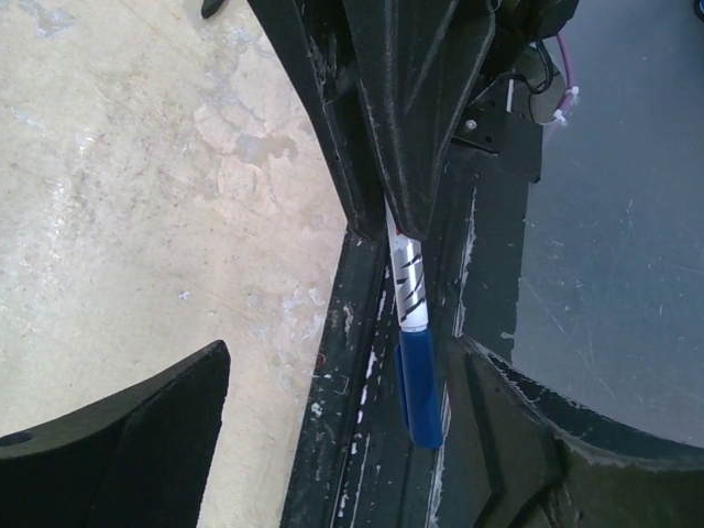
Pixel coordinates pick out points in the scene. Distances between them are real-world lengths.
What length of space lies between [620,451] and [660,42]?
24.60 inches

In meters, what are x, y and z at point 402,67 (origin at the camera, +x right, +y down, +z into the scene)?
(0.013, -0.051, 0.122)

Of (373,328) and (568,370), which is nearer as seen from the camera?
(373,328)

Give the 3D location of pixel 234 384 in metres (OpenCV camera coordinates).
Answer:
(-0.076, 0.078, 0.310)

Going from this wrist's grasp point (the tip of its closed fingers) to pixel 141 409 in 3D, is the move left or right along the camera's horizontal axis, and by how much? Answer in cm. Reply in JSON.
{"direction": "left", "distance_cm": 3.7}

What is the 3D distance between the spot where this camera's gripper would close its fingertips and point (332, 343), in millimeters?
189

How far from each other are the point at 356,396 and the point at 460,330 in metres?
0.09

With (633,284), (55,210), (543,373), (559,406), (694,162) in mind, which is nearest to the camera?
(559,406)

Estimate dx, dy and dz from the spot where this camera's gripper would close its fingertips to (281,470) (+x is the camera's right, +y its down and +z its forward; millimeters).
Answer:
(-43, 106, 153)

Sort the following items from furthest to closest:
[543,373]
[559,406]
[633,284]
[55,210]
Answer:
[633,284] → [543,373] → [55,210] → [559,406]

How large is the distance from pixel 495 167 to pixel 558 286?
0.12 meters

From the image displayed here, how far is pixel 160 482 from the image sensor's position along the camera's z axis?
0.10m

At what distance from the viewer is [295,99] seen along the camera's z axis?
1.270 ft

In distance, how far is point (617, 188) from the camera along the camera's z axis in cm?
44.1

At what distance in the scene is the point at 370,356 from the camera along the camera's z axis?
1.104 feet

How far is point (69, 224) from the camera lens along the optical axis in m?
0.31

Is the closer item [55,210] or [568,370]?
[55,210]

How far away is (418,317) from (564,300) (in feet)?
0.92

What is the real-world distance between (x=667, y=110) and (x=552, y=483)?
0.56m

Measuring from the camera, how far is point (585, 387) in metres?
0.37

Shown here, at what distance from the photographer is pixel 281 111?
1.247ft

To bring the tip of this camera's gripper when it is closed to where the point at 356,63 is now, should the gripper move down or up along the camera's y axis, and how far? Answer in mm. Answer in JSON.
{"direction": "up", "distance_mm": 78}

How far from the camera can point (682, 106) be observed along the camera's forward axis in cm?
50.3

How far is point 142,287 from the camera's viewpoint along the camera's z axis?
0.31 m

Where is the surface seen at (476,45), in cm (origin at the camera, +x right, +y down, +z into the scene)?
(3.9, -6.9, 14.7)

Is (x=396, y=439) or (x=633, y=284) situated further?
(x=633, y=284)

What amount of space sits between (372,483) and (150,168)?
265mm
